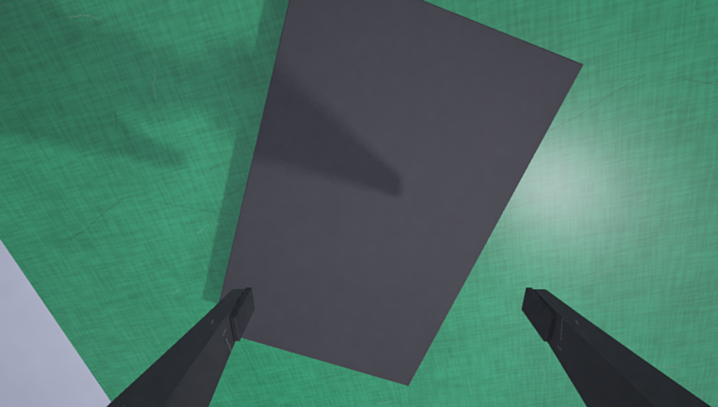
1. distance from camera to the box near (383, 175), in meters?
Around 0.182 m.
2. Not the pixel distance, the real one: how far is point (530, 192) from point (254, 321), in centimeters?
Around 20.2 cm.
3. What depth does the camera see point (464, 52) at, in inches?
Around 6.3 in.
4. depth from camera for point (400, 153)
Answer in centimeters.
Around 17.7 cm.
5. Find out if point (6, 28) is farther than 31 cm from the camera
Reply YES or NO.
NO.
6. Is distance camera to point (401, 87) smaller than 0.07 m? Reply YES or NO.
NO.
